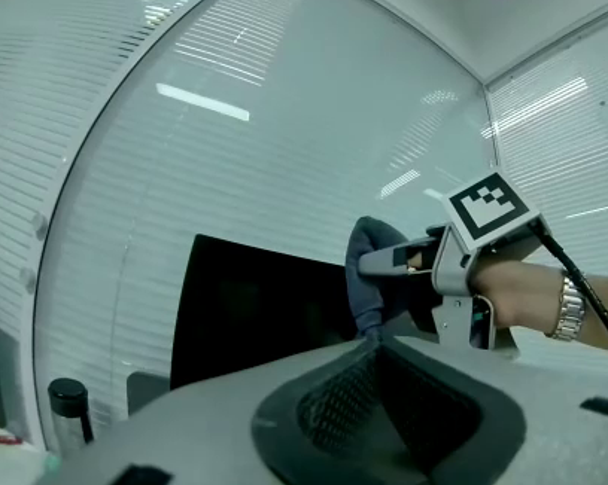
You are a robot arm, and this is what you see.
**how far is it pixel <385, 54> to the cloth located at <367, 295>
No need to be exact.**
34 in

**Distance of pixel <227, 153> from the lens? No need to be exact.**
18 in

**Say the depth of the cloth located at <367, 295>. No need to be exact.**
10 in

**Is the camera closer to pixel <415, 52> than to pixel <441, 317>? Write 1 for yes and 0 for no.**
0

